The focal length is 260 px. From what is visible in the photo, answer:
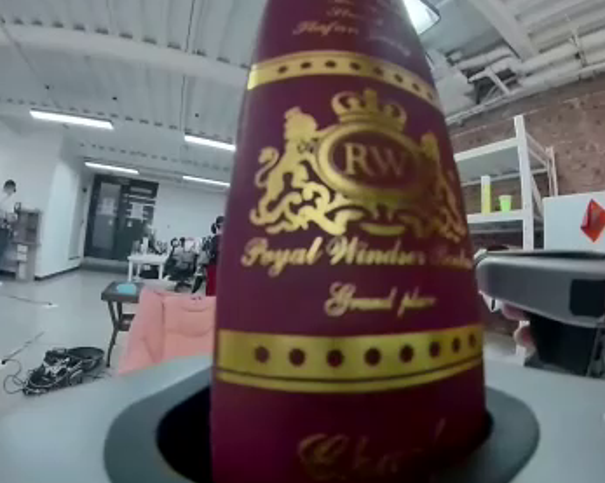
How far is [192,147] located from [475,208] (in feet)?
15.339

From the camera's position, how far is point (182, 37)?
188.0 cm

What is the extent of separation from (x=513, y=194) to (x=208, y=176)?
568.4cm

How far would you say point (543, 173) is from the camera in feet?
4.653

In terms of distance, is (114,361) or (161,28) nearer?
(161,28)

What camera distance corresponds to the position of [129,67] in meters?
2.288

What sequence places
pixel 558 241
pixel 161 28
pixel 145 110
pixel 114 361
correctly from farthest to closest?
1. pixel 145 110
2. pixel 114 361
3. pixel 161 28
4. pixel 558 241

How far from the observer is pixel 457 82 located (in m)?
1.662

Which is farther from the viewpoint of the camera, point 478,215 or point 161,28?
point 161,28

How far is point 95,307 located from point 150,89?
332.8 cm

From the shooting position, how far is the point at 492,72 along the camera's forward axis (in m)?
1.419

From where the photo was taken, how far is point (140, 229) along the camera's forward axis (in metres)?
5.719

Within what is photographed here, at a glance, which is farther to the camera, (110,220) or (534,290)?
(110,220)

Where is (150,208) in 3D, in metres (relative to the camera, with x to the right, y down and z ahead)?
(-3.566, -0.719, 5.778)

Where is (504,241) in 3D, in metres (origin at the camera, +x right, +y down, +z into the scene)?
(1.555, 0.030, 1.707)

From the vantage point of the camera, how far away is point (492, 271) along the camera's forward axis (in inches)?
5.53

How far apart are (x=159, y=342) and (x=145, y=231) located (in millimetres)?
5416

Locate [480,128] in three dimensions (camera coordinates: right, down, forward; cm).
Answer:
(162.2, -102.1, 195.8)

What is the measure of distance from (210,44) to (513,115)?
2.771m

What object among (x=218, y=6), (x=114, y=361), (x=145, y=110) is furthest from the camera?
(x=145, y=110)

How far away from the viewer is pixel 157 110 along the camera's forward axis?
10.923 ft

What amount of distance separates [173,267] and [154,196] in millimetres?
1758

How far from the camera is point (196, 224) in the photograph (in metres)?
6.060
